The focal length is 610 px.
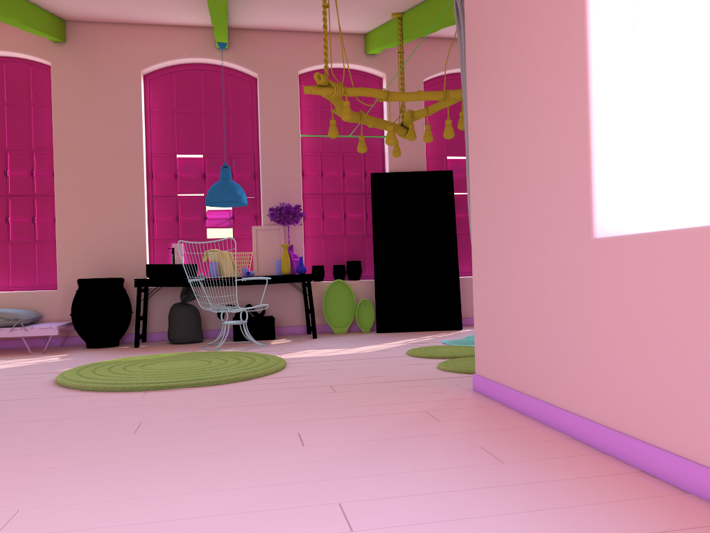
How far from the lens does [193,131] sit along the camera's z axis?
8.32m

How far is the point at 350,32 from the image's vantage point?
27.7 ft

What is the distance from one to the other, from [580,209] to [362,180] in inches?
241

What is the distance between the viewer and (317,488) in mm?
2314

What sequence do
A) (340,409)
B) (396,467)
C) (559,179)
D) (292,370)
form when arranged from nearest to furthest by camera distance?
(396,467), (559,179), (340,409), (292,370)

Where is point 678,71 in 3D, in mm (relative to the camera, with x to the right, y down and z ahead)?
(1513, -943, 2877)

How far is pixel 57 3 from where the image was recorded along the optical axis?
6560mm

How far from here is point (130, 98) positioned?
7.96 meters

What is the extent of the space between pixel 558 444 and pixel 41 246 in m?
7.26

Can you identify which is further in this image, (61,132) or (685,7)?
(61,132)

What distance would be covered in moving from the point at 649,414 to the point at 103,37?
7.91 meters

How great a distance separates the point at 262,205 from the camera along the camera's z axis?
27.2ft

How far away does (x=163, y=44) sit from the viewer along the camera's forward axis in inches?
317

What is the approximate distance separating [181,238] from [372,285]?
268 cm

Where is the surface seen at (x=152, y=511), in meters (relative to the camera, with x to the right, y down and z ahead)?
(-0.70, 0.82, 2.13)

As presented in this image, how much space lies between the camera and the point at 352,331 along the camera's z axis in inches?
334

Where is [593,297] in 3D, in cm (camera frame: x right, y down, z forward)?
(105, 10, 271)

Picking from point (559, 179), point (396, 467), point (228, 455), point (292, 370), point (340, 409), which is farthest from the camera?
point (292, 370)

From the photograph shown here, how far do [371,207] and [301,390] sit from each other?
15.0 ft

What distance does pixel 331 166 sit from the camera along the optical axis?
8682mm

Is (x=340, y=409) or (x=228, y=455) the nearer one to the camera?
(x=228, y=455)

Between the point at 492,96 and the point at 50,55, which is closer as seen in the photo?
the point at 492,96

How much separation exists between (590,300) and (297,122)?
6320 millimetres
